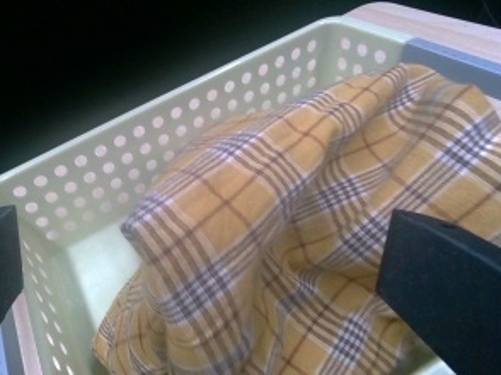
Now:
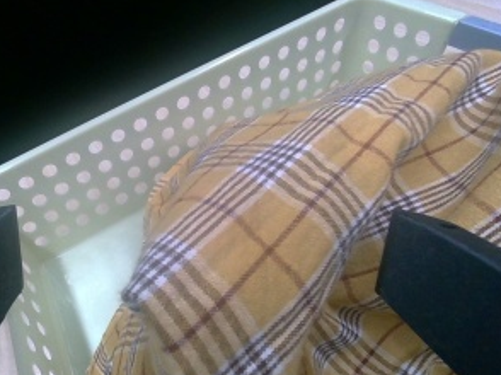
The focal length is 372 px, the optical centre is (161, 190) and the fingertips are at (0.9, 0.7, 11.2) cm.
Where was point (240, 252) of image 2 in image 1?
[204, 202]
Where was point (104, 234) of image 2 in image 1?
[108, 230]
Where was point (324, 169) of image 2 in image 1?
[271, 149]
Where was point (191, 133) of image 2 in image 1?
[184, 140]
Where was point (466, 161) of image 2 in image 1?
[395, 150]
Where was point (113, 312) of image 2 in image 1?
[115, 296]
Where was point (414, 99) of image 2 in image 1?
[349, 101]
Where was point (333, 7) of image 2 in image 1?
[305, 31]
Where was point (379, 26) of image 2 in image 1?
[345, 47]
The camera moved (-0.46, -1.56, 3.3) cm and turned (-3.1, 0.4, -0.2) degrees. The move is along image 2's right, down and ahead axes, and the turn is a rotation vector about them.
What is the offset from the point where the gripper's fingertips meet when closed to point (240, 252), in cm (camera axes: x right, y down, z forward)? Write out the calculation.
In image 1: (204, 202)
Lens distortion: small
Corrected for the turn = (204, 202) rotated by (3.1, -0.4, 0.2) degrees = (201, 182)
Disparity in y = 182 − 252 = -70 px
Pixels from centre = 182 − 190 = -8 px
Depth = (focal length × move down − pixels from centre × move ahead) / disparity = (372 × (-1.56) − (-8) × 3.3) / (-70) = (-580.32 − (-26.4)) / (-70) = -553.92 / (-70) = 7.9 cm
Right of the camera = (x − centre x) × depth / focal length = (240 − 161) × 7.9 / 372 = 1.7 cm
Down from the camera = (y − centre y) × depth / focal length = (252 − 190) × 7.9 / 372 = 1.3 cm
Offset = (right, down, depth) − fingertips = (1.7, 1.3, 7.9) − (0.9, 0.7, 11.2) = (0.8, 0.6, -3.3) cm
Would the fingertips close on that exact spot? maybe
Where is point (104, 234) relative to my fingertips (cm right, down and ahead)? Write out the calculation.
In image 1: (108, 230)
Lens distortion: small
Corrected for the turn = (108, 230) rotated by (3.1, -0.4, 0.2) degrees = (105, 210)
Disparity in y = 210 − 234 = -24 px
Pixels from centre = 210 − 190 = 20 px
Depth = (focal length × move down − pixels from centre × move ahead) / disparity = (372 × (-1.56) − 20 × 3.3) / (-24) = (-580.32 − 66) / (-24) = -646.32 / (-24) = 26.9 cm
Right of the camera = (x − centre x) × depth / focal length = (104 − 161) × 26.9 / 372 = -4.1 cm
Down from the camera = (y − centre y) × depth / focal length = (234 − 190) × 26.9 / 372 = 3.2 cm
Offset = (right, down, depth) − fingertips = (-4.1, 3.2, 26.9) − (0.9, 0.7, 11.2) = (-5.0, 2.5, 15.7) cm
Would the fingertips close on that exact spot? no
